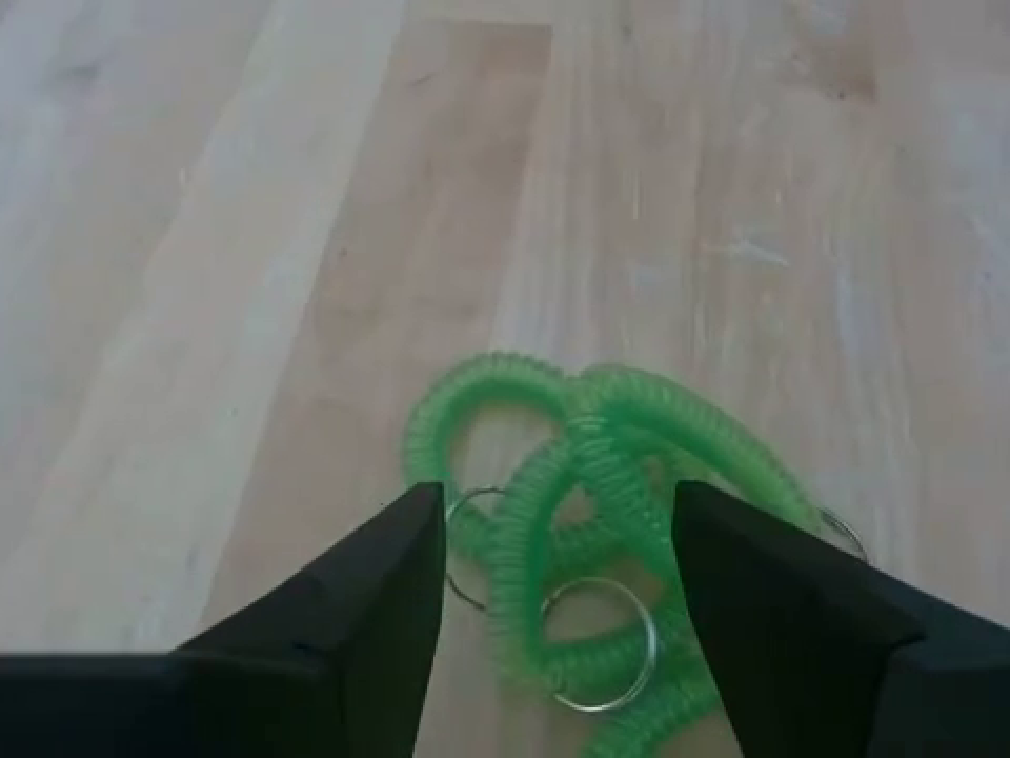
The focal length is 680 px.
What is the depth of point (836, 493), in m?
0.14
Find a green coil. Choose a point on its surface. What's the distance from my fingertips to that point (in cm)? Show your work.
Where the fingertips would meet: at (552, 505), depth ≈ 11.0 cm
Green coil: at (636, 424), depth ≈ 12.8 cm
Forward = object depth - fingertip depth = 12.8 - 11.0 = 1.8 cm
Right of the fingertips ≈ 1.8 cm
Down from the fingertips ≈ -1.2 cm
Distance = √(forward² + right² + down²) = √(1.8² + 1.8² + (-1.2)²) = 2.8 cm
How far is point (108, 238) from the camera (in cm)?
18.3
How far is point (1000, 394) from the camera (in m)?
0.14
